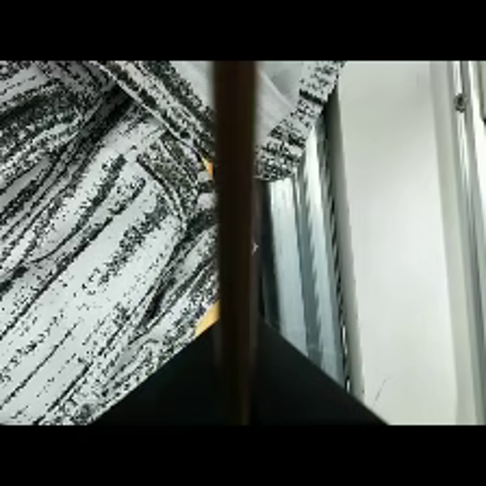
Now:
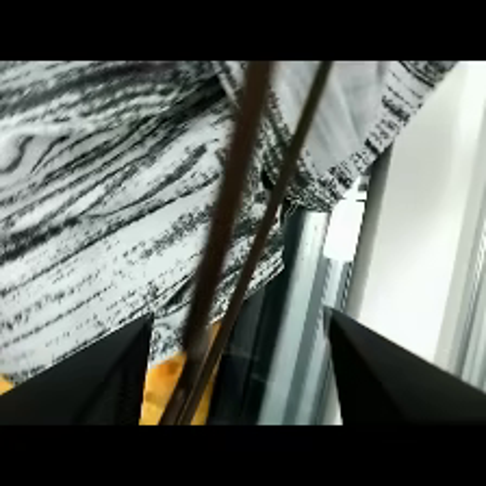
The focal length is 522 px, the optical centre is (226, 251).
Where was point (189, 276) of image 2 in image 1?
[156, 286]
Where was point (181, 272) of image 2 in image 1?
[144, 286]
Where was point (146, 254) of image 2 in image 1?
[103, 280]
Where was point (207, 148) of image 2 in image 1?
[125, 159]
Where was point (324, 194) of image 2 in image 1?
[278, 161]
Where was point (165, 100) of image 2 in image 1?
[71, 126]
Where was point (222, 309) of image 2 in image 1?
[203, 307]
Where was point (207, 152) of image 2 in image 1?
[127, 163]
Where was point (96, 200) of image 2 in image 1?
[30, 245]
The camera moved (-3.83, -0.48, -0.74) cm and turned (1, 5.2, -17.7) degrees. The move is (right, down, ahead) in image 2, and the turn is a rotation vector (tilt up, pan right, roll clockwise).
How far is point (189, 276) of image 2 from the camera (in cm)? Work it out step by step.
Match in image 1: (156, 286)
Lens distortion: small
Without the rotation = (156, 286) rotated by (-1, -5.2, 17.7) degrees = (99, 265)
Parallax in x = 99 - 189 = -90 px
Pixels from centre = 99 - 226 = -127 px
Depth = (focal length * move right - pixels from centre * move ahead) / parallax = (522 * (-3.83) - (-127) * (-0.74)) / (-90) = (-1999.26 - 93.98) / (-90) = -2093.24 / (-90) = 23.3 cm
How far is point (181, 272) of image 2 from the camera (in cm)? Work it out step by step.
Match in image 1: (144, 286)
Lens distortion: small
Without the rotation = (144, 286) rotated by (-1, -5.2, 17.7) degrees = (87, 261)
Parallax in x = 87 - 181 = -94 px
Pixels from centre = 87 - 226 = -139 px
Depth = (focal length * move right - pixels from centre * move ahead) / parallax = (522 * (-3.83) - (-139) * (-0.74)) / (-94) = (-1999.26 - 102.86) / (-94) = -2102.12 / (-94) = 22.4 cm
